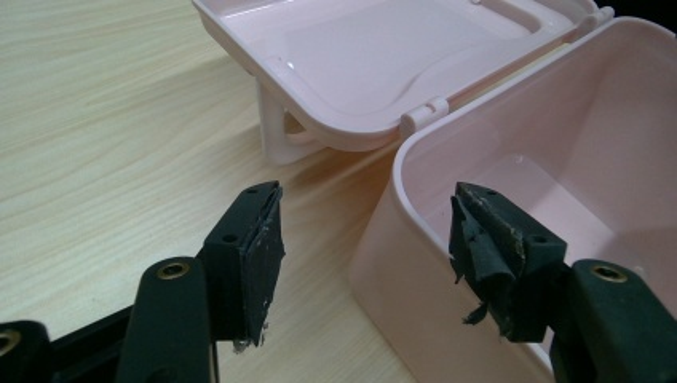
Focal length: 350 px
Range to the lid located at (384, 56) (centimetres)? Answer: 20.9 centimetres
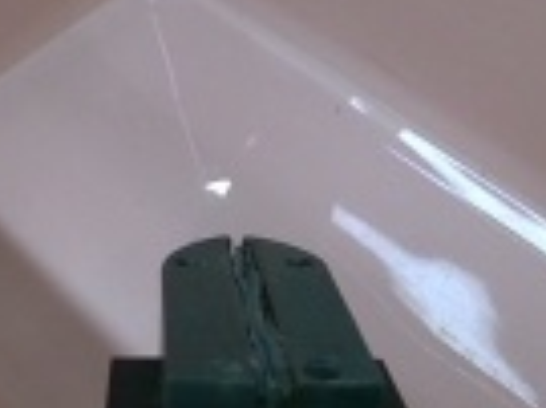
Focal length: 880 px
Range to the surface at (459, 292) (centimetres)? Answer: 23.3 centimetres
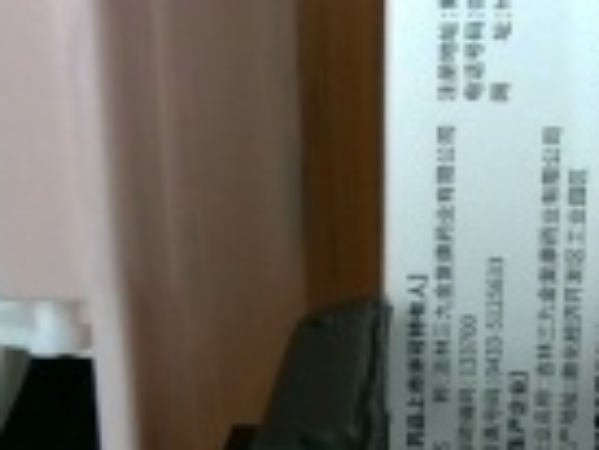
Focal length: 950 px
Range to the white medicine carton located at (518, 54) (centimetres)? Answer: 8.0 centimetres
